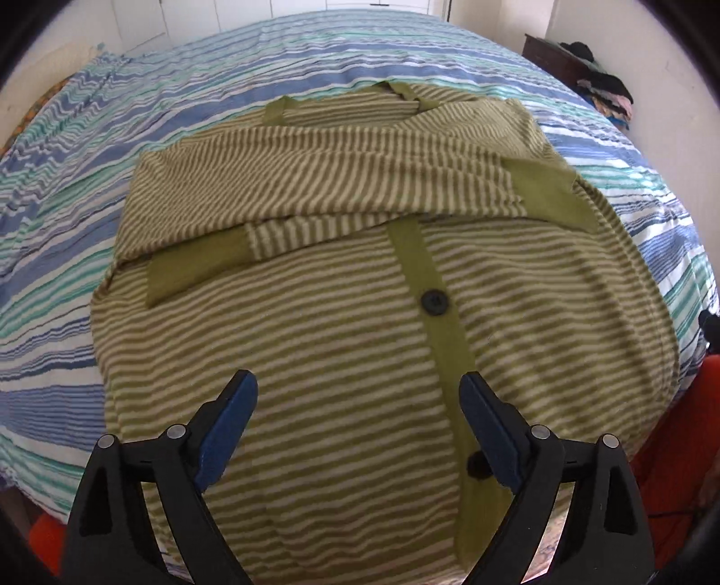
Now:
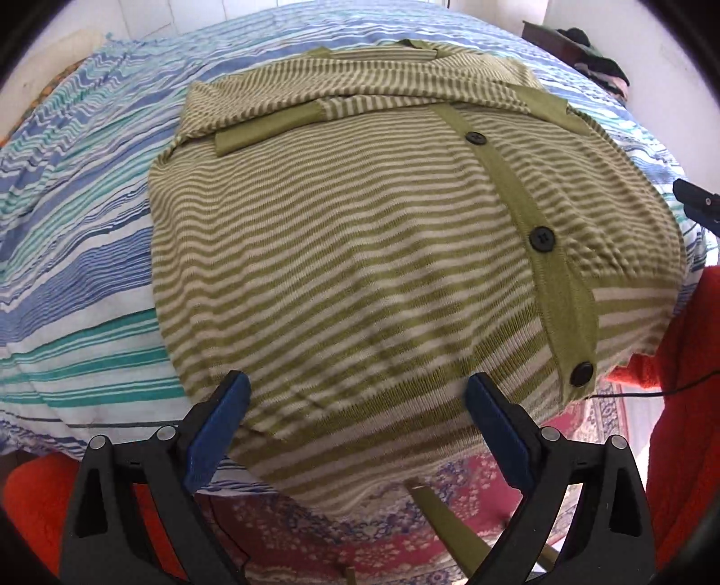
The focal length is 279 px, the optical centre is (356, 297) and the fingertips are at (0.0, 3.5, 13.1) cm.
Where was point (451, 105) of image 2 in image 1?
[417, 220]
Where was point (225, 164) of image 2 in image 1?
[154, 321]
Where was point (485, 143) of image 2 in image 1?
[446, 310]
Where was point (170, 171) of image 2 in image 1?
[108, 314]
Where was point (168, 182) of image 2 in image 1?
[105, 334]
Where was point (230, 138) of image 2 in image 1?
[158, 277]
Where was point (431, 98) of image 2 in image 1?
[390, 214]
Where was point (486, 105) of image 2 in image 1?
[465, 216]
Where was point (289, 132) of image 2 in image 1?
[215, 278]
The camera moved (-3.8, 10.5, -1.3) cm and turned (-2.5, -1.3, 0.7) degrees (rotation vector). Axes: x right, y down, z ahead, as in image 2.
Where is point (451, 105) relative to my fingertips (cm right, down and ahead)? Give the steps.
Match in image 1: (417, 220)
Lens distortion: too large to triangulate
Depth by eye: about 18.3 cm
Right of the camera: about 7.9 cm
Down from the camera: about -16.0 cm
From the fingertips = (right, down, depth) - fingertips = (7.9, -16.0, 18.3) - (0.0, 3.5, 13.1) = (7.9, -19.5, 5.2) cm
Between the fingers? no
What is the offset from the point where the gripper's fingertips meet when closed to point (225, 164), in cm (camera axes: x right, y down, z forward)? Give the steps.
Match in image 1: (154, 321)
Lens distortion: too large to triangulate
Depth by eye: about 16.1 cm
Right of the camera: about -9.0 cm
Down from the camera: about -9.1 cm
From the fingertips = (right, down, depth) - fingertips = (-9.0, -9.1, 16.1) - (0.0, 3.5, 13.1) = (-9.0, -12.6, 3.0) cm
Between the fingers? no
